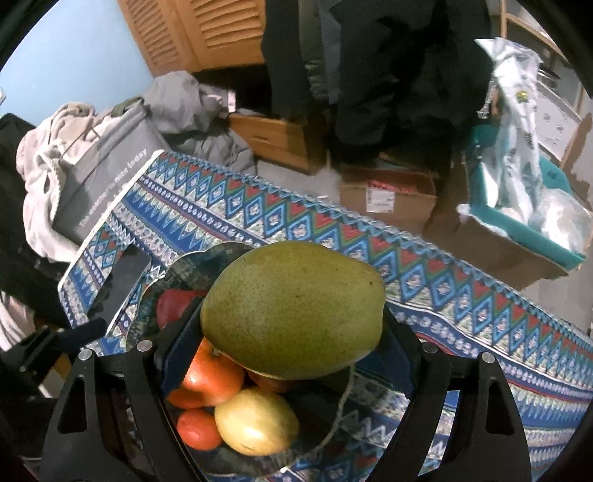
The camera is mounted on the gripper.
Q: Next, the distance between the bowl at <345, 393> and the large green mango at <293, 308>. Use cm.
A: 11.9
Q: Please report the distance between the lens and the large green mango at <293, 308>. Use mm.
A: 83
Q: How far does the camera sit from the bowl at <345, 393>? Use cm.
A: 14.4
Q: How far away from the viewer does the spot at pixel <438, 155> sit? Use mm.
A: 491
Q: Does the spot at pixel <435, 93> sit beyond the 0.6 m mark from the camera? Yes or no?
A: no
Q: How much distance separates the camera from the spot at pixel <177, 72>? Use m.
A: 0.551
